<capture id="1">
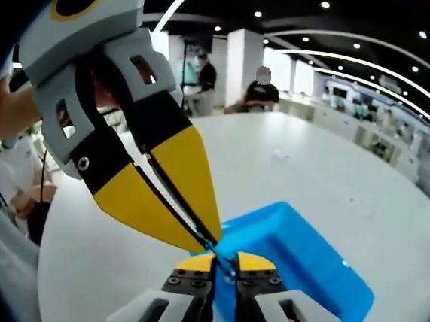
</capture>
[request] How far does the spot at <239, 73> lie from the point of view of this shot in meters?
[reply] Around 3.24 m
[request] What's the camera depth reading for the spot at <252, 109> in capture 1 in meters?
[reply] Around 2.15 m
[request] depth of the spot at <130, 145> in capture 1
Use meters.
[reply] Around 0.47 m
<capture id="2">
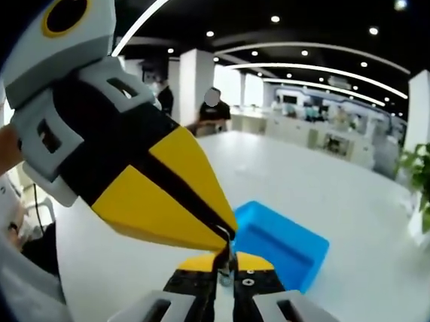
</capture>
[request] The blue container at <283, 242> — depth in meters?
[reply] Around 0.24 m
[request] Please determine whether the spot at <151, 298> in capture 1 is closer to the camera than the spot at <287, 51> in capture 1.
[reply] Yes
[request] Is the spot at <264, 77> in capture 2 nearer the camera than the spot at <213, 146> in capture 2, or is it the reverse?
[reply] The spot at <213, 146> in capture 2
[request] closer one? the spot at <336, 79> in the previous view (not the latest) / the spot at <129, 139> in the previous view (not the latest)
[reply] The spot at <129, 139> in the previous view (not the latest)
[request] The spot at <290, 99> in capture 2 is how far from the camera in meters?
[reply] Around 4.49 m
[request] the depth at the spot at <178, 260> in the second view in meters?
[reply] Around 0.22 m
